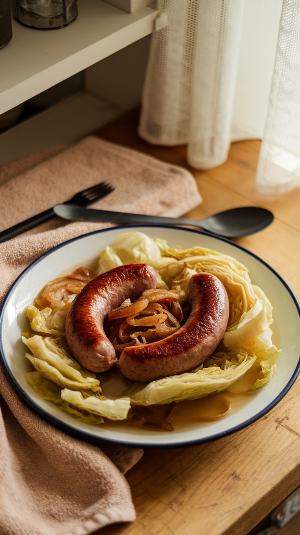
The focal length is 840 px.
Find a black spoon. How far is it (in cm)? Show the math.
Position in the image: (210, 224)
Edges: (56, 214), (271, 222)
Span in the image = √((271 - 56)² + (222 - 214)²) = 215 px
True span ≈ 20.7 cm
Depth = focal length · true span / span in the image = 840 · 20.7 / 215 = 80.9 cm
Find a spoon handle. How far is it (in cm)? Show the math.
Position in the image: (118, 216)
Edges: (54, 211), (203, 226)
Span in the image = √((203 - 54)² + (226 - 211)²) = 150 px
True span ≈ 13.9 cm
Depth = focal length · true span / span in the image = 840 · 13.9 / 150 = 77.8 cm
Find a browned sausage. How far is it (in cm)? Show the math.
Position in the image: (184, 338)
Edges: (133, 380), (226, 293)
Span in the image = √((226 - 133)² + (380 - 293)²) = 127 px
True span ≈ 9.4 cm
Depth = focal length · true span / span in the image = 840 · 9.4 / 127 = 62.2 cm
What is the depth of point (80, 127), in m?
0.940
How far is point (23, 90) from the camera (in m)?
0.692
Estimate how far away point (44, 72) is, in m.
0.701
